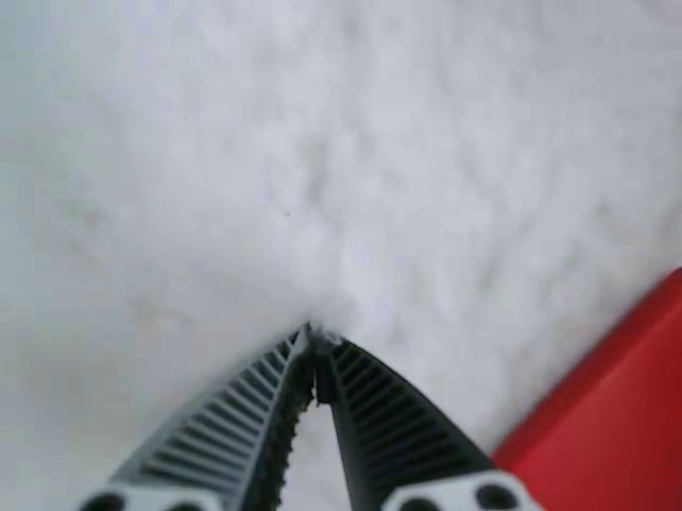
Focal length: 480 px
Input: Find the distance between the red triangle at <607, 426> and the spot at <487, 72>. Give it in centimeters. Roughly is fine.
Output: 8 cm
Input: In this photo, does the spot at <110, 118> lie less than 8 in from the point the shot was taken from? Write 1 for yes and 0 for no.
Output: 1
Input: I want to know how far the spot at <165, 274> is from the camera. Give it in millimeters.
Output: 112 mm
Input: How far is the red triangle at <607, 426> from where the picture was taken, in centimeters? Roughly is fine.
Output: 11 cm
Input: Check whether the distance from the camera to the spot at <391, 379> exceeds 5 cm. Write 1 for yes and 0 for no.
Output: 1
